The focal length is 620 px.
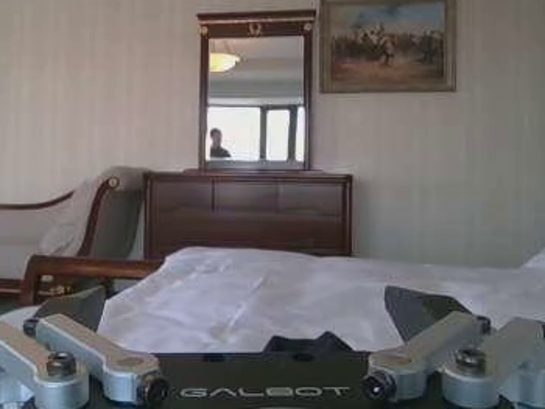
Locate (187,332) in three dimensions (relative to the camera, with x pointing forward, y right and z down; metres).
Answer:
(0.904, -0.126, 0.186)

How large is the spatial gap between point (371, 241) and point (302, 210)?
25.07 inches

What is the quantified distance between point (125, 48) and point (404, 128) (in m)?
1.801

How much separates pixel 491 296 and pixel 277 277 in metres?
0.429

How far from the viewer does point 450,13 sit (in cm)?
363.8

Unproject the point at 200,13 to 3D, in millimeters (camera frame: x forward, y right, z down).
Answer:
(3759, -457, -1204)

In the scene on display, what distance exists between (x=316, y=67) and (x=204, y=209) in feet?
3.701

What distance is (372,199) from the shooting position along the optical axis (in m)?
3.731

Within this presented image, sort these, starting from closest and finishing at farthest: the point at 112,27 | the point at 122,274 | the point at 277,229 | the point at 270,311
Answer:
1. the point at 270,311
2. the point at 122,274
3. the point at 277,229
4. the point at 112,27

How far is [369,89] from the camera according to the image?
3695 mm

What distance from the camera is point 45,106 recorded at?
3865 mm

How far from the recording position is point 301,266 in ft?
5.070

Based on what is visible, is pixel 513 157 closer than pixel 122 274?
No

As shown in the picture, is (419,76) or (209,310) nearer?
(209,310)

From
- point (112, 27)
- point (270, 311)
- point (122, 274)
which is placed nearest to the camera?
point (270, 311)

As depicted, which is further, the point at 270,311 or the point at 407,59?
the point at 407,59

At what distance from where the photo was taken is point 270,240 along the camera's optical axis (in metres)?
3.324

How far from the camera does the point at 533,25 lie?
11.855 ft

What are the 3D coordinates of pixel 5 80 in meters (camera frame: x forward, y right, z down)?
(3.876, -1.774, -0.825)

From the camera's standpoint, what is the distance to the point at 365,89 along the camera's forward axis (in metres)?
3.698

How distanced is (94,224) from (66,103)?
3.695ft

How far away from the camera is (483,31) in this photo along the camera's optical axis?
143.18 inches

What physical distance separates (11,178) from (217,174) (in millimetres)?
1528
